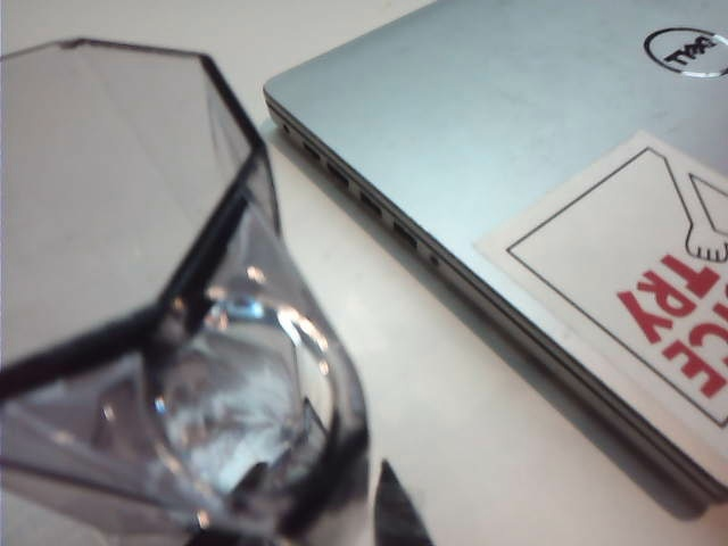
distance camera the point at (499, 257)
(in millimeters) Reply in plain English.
The depth is 171 mm.
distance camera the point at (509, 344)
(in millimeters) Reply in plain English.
The depth is 174 mm.
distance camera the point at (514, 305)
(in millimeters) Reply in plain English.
The depth is 160 mm.
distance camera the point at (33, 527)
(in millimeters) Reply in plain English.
The depth is 147 mm.
